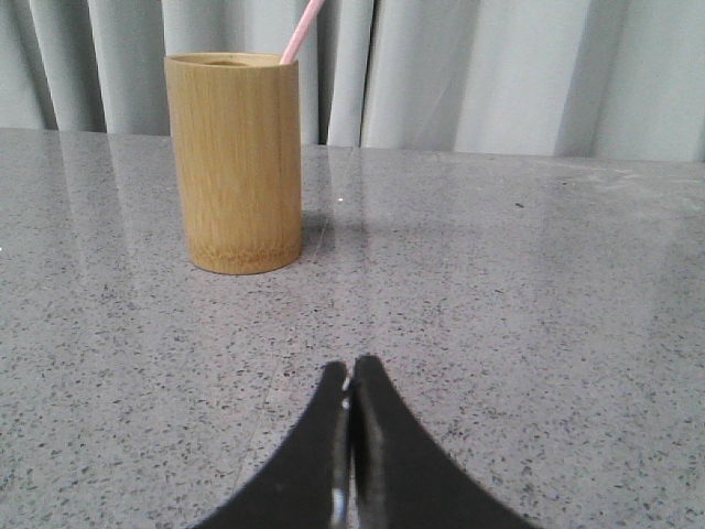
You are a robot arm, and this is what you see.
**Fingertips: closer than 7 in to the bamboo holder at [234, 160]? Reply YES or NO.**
NO

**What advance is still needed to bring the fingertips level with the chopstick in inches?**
Roughly 9.7 in.

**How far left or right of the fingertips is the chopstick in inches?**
Just about 1.2 in left.

